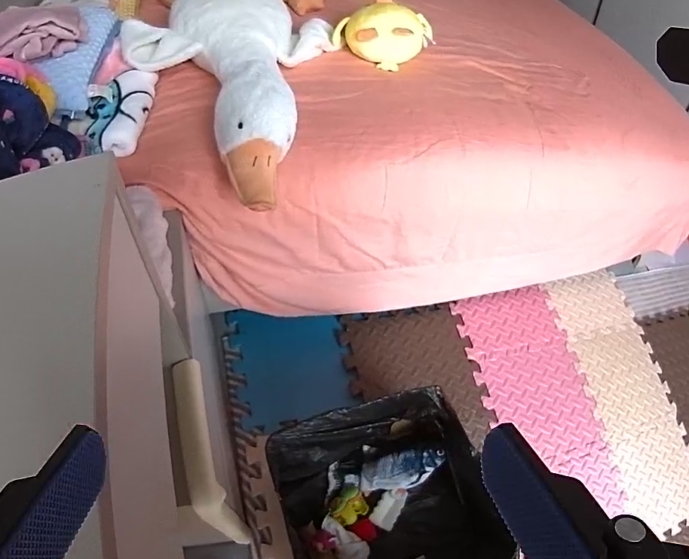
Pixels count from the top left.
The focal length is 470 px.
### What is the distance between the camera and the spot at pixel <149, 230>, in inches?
24.1 inches.

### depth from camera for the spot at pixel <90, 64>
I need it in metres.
0.697 metres.

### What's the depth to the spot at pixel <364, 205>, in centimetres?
81.1 centimetres.

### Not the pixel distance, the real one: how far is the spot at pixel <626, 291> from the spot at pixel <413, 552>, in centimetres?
100.4 centimetres.

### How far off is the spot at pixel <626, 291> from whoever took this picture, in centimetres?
124.8 centimetres.

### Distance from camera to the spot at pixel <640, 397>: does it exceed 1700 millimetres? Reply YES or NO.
NO.

